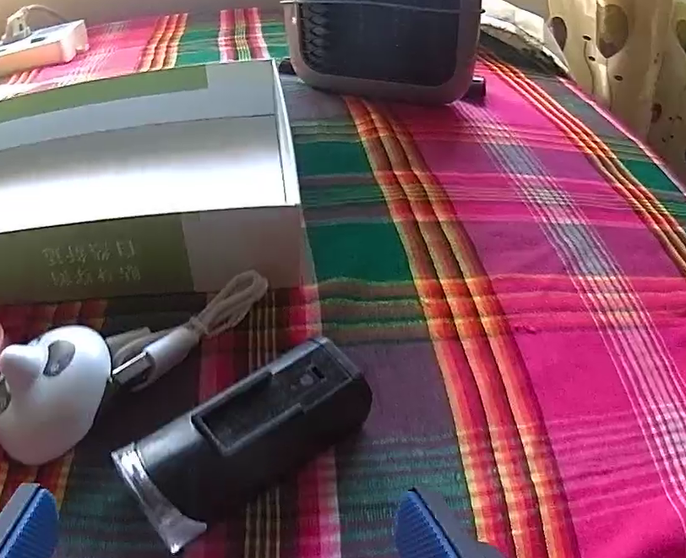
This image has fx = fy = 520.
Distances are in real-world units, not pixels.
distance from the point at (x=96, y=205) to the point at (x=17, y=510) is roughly 7 in
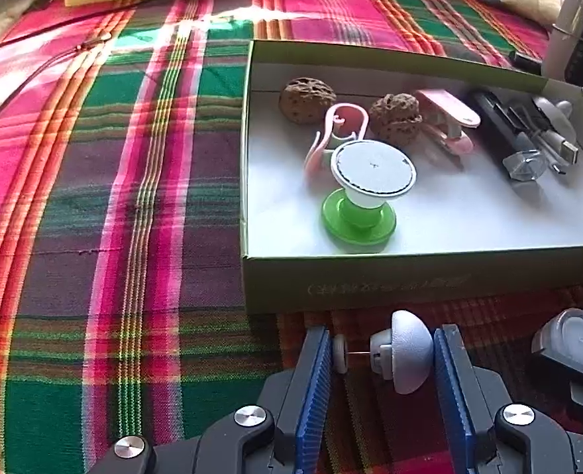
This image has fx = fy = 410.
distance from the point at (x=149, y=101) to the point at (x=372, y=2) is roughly 10 in
